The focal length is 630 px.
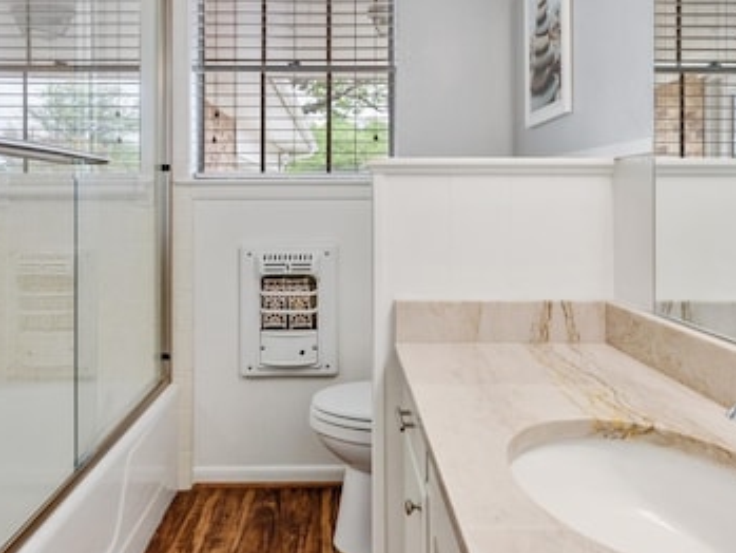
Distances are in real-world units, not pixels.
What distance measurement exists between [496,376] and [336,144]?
4.91 ft

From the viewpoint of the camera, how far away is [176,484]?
7.93 feet

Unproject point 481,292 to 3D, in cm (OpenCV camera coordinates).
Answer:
(27, 3, 154)

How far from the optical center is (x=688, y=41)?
121cm

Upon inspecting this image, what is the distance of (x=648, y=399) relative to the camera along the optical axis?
44.1 inches

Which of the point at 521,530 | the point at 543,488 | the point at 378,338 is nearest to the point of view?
the point at 521,530

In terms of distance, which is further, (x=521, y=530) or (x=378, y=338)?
(x=378, y=338)

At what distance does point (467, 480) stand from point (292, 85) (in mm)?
2021

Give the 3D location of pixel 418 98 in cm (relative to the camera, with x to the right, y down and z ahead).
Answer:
(20, -71, 242)

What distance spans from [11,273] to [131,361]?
811 millimetres

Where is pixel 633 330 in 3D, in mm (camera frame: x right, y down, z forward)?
(574, 110, 1408)

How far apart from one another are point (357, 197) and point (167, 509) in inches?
51.7

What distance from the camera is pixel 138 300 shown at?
6.85ft

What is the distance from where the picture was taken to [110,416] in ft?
6.07

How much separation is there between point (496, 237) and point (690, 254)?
431 mm

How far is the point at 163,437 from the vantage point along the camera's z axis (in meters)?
2.22

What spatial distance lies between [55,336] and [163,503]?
989 mm

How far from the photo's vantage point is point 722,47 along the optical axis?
112 cm

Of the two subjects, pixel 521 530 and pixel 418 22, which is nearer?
pixel 521 530

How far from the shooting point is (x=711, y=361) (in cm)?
113

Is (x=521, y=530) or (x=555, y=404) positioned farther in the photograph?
(x=555, y=404)

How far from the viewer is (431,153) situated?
245 centimetres

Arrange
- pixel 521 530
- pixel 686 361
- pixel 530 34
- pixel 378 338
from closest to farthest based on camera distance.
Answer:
1. pixel 521 530
2. pixel 686 361
3. pixel 378 338
4. pixel 530 34
